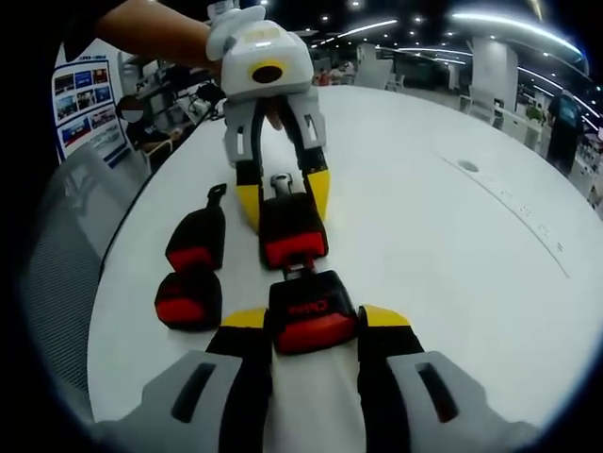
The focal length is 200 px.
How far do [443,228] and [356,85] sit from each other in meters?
1.616

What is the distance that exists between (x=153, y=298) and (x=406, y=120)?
2.048ft

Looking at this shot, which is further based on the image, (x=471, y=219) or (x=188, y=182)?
(x=188, y=182)

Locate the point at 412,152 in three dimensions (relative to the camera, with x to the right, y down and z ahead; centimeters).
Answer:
(18.4, -12.6, 29.9)

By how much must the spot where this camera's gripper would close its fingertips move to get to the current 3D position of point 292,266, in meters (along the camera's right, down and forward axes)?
(-0.015, -0.030, 0.024)

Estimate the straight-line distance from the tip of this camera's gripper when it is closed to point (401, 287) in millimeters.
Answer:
68

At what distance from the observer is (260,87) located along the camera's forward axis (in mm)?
119

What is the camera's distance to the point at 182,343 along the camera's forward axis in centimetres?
11.0

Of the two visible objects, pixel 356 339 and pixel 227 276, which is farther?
pixel 227 276

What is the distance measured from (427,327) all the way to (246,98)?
0.746 feet

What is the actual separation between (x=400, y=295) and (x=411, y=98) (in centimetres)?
99.5

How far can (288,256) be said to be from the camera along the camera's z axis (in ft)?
0.490

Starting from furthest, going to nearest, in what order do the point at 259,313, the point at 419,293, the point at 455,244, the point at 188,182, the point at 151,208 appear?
the point at 188,182 > the point at 151,208 > the point at 455,244 > the point at 419,293 > the point at 259,313

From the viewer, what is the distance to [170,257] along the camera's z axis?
0.461 ft

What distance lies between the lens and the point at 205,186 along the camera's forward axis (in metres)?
0.290

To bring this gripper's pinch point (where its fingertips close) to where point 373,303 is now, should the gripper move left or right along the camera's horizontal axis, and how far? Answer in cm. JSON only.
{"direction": "right", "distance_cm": 4.2}

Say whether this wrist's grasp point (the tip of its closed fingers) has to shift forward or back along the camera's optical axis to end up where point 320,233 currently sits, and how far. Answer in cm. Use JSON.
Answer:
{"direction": "forward", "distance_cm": 2.3}

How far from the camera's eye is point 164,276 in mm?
160

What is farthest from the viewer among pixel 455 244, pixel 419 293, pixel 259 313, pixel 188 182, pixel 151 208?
pixel 188 182

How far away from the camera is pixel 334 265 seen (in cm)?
15.4

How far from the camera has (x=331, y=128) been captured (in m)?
0.420

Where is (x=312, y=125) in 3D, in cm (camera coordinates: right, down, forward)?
(0.5, -9.1, 16.7)

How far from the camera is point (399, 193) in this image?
0.215 metres

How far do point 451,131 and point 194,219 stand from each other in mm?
590

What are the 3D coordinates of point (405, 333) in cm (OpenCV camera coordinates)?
(4.4, 4.8, 7.1)

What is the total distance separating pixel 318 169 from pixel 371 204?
0.233 ft
